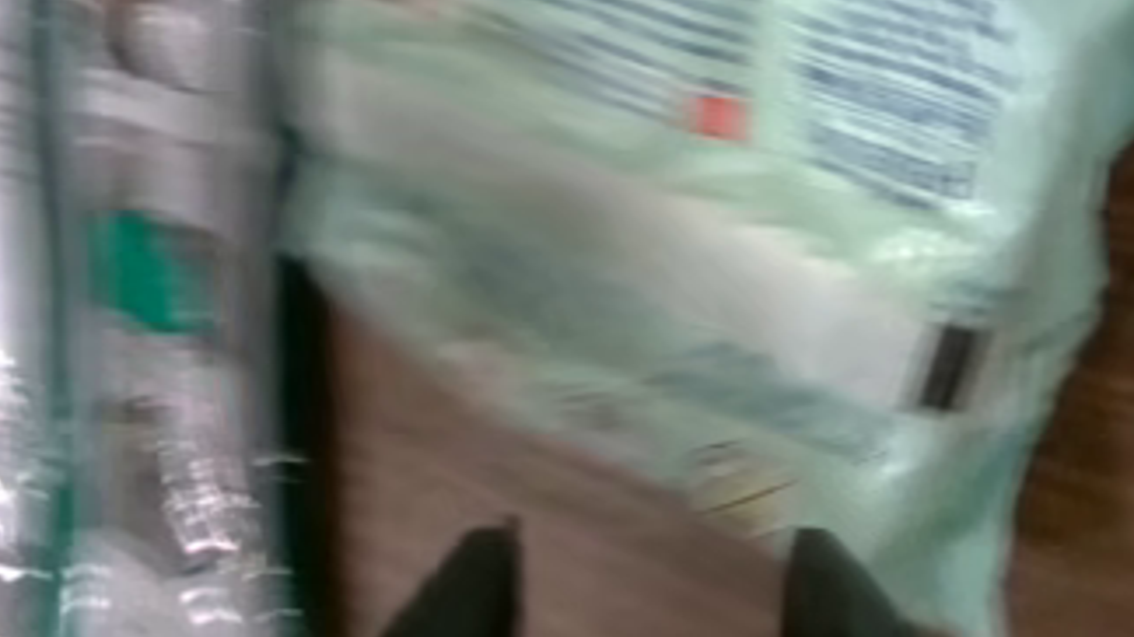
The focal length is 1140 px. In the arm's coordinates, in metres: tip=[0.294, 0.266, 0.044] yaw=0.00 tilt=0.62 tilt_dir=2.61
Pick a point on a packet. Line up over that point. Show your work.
Packet: at (719, 134)
Where the gripper would land: (814, 453)
Error right in the image ≈ -0.013 m
Error up in the image ≈ 0.034 m
Image right, in the arm's axes = (cos(yaw), sin(yaw)) = (cos(0.00), sin(0.00)) = (1.000, 0.000)
Image up, in the arm's axes = (-sin(yaw), cos(yaw)) = (0.000, 1.000)
Move = error right · image right + error up · image up = -0.013 · (1.000, 0.000) + 0.034 · (0.000, 1.000) = (-0.013, 0.034) m
Goal = tip + move = (0.294, 0.266) + (-0.013, 0.034) = (0.281, 0.300) m
Distance to move = √((-0.013)² + 0.034²) = 0.036 m
Lined up before moving (within 0.02 m)? 0.036 ≥ 0.02, so no
